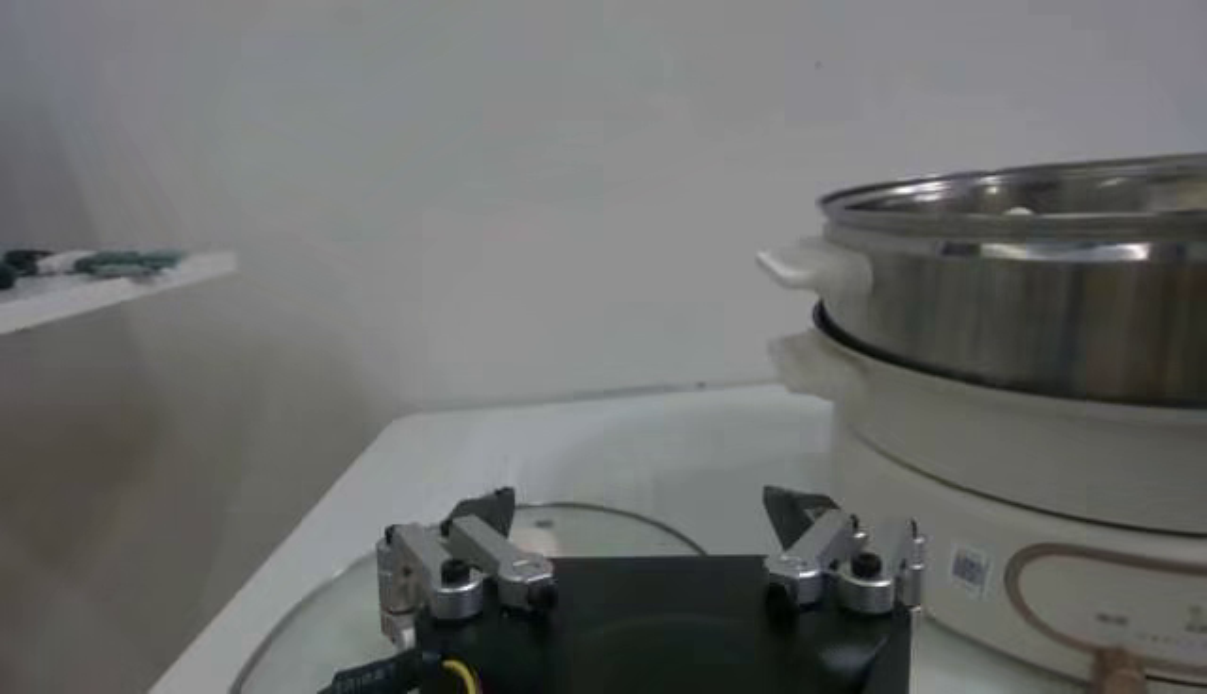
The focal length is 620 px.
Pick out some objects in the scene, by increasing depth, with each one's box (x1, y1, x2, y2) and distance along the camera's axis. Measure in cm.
- stainless steel steamer pot: [758, 155, 1207, 407], 22.9 cm
- white electric cooker: [771, 328, 1207, 688], 26.0 cm
- glass lid: [232, 504, 703, 694], 37.5 cm
- white shelf: [0, 253, 236, 334], 39.5 cm
- green object: [74, 251, 185, 277], 48.3 cm
- green object: [4, 249, 53, 275], 53.8 cm

